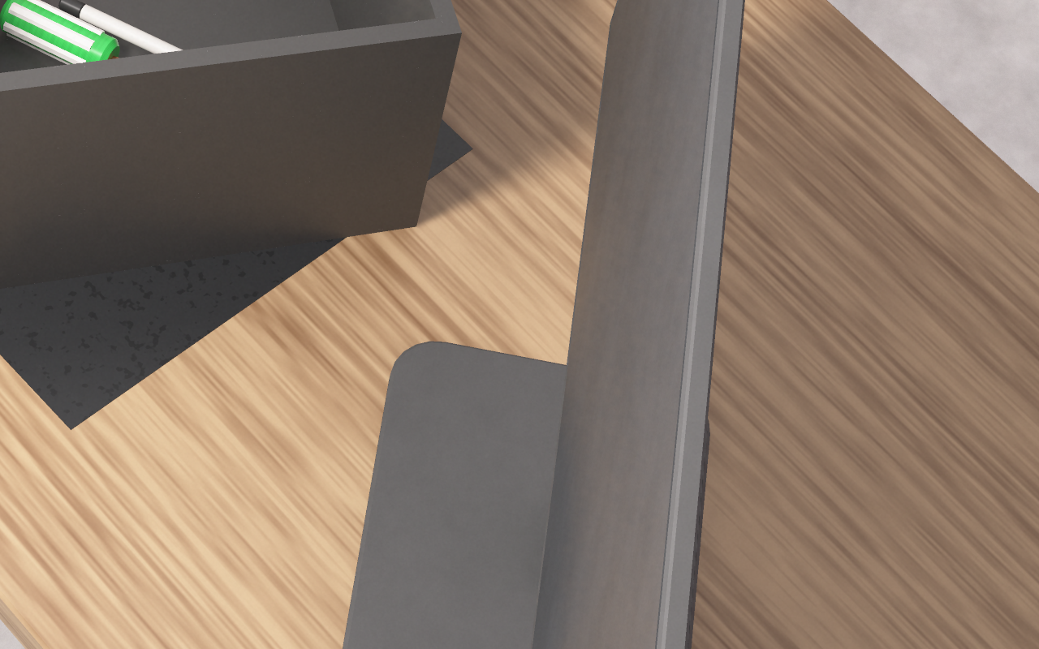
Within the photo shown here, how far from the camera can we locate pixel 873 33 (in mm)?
2462

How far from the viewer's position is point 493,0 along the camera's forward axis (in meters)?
1.417

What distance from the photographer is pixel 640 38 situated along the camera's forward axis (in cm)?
113.0

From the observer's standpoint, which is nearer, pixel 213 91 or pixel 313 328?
pixel 213 91

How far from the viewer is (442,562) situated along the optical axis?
1211mm

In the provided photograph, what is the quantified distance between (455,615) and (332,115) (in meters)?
0.254

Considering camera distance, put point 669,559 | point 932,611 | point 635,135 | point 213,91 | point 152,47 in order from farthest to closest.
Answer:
point 152,47 > point 932,611 > point 213,91 > point 635,135 > point 669,559

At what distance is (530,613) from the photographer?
1205mm

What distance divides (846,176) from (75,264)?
438mm

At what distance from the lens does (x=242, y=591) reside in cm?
119.6

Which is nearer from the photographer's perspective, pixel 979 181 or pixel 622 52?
pixel 622 52

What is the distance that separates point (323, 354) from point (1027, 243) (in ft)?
1.349

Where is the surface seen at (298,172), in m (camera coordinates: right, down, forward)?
(-0.113, -0.078, 1.247)

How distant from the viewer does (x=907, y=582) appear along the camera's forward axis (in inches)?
49.63

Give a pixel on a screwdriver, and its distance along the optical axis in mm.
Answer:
(56, 32), 1320 mm

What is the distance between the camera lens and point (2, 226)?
1.214 m

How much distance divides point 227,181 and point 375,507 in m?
0.181

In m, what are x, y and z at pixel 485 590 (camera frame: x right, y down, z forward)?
(-0.017, 0.132, 1.207)
